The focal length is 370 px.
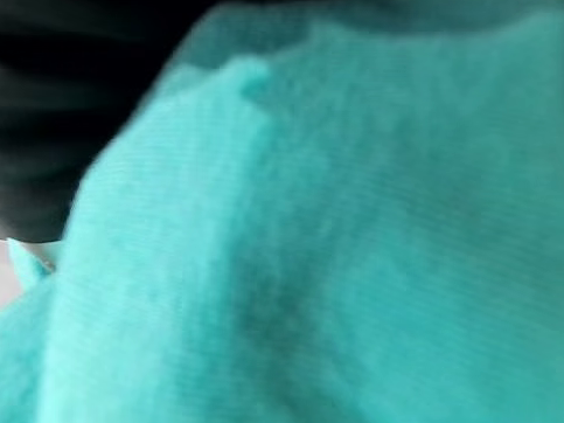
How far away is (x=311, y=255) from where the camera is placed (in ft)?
0.159

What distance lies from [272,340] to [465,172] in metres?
0.033

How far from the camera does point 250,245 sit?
0.161 ft

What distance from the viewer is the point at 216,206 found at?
0.050 meters

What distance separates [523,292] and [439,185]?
0.053 feet

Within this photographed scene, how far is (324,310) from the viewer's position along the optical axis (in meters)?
0.046

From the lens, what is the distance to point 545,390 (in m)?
0.069

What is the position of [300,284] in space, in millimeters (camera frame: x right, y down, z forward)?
(2, 9, 47)

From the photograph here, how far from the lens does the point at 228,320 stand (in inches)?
1.75

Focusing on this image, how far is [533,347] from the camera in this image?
48 mm

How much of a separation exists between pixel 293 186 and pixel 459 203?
2.1 centimetres

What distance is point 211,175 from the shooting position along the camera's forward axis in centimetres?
5.2

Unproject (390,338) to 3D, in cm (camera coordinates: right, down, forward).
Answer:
(1.3, 1.6, 4.6)

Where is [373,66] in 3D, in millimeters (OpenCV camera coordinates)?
(13, -21, 58)

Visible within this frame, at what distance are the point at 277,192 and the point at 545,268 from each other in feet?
0.109

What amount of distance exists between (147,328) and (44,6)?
40 mm

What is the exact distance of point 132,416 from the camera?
1.50 inches

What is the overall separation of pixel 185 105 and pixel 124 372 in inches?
1.49
